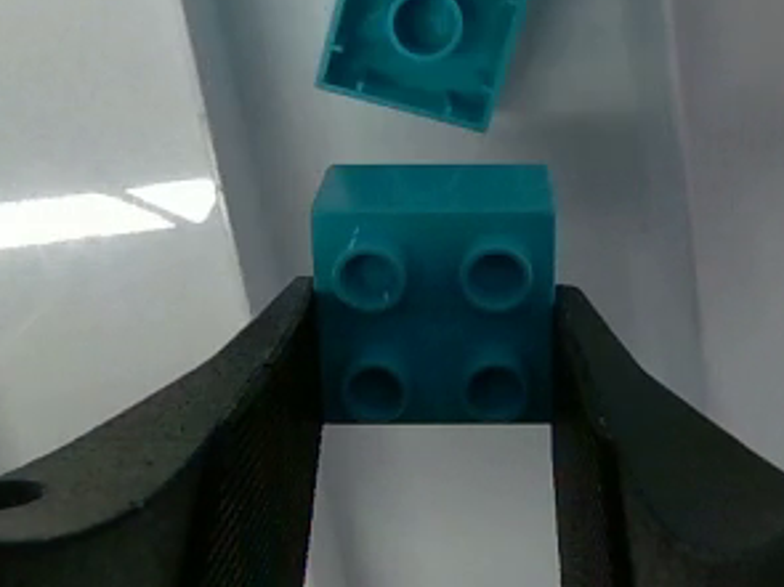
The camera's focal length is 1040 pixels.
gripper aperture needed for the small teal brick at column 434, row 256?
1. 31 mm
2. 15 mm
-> 1. 31 mm
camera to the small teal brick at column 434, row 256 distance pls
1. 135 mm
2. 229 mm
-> 1. 135 mm
